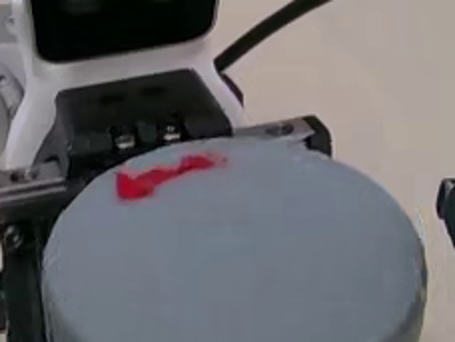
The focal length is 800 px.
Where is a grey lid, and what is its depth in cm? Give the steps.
Location: (240, 303)
Edges: (44, 291), (424, 291)
Apparent span = 424 - 44 = 380 px
Actual span ≈ 4.1 cm
Distance = focal length · actual span / apparent span = 800 · 4.1 / 380 = 8.6 cm
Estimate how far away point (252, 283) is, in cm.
8.4
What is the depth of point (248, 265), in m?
0.086
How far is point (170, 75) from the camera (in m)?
0.178
